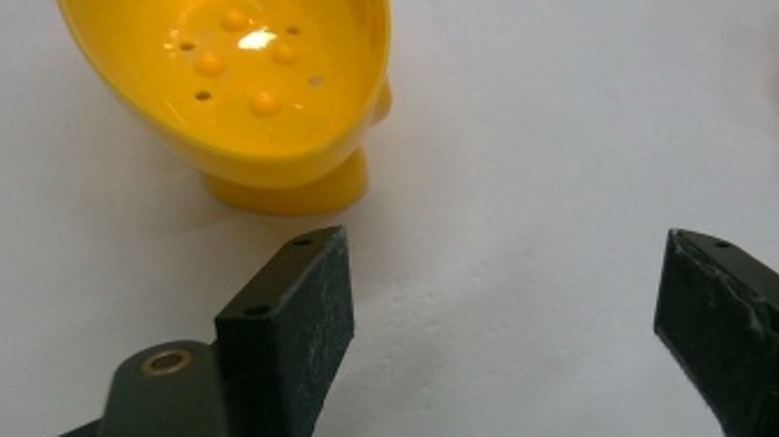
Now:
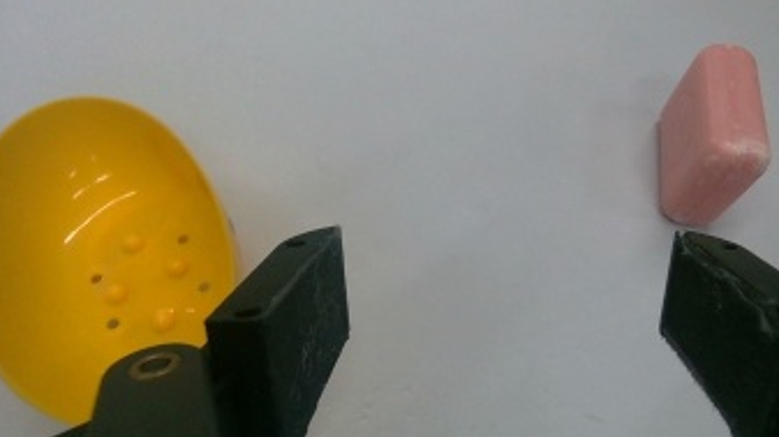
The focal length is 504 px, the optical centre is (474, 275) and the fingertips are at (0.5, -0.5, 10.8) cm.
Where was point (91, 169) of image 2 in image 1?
out of view
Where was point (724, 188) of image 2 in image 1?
out of view
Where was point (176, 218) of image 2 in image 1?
[286, 9]
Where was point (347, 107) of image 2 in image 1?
out of view
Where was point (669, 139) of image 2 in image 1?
out of view
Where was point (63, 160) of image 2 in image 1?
out of view
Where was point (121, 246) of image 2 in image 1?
[220, 20]
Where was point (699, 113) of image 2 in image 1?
out of view
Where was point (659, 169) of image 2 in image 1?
out of view
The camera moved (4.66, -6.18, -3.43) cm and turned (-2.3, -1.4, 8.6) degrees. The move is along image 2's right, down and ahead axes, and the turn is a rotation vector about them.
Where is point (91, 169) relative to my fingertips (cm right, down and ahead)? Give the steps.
Match in image 1: out of view, so can't triangulate
Depth by eye: about 18.6 cm
Right of the camera: about -14.3 cm
Down from the camera: about -4.0 cm
From the fingertips = (right, down, depth) - fingertips = (-14.3, -4.0, 18.6) - (0.5, -0.5, 10.8) = (-14.8, -3.5, 7.8) cm
Between the fingers? no
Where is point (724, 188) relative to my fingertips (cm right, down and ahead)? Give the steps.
Match in image 1: out of view, so can't triangulate
Depth by eye: about 22.4 cm
Right of the camera = (x - centre x) * depth / focal length = (724 - 474) * 22.4 / 504 = 11.1 cm
Down from the camera = (y - centre y) * depth / focal length = (188 - 275) * 22.4 / 504 = -3.9 cm
From the fingertips = (right, down, depth) - fingertips = (11.1, -3.9, 22.4) - (0.5, -0.5, 10.8) = (10.6, -3.4, 11.6) cm
Between the fingers? no
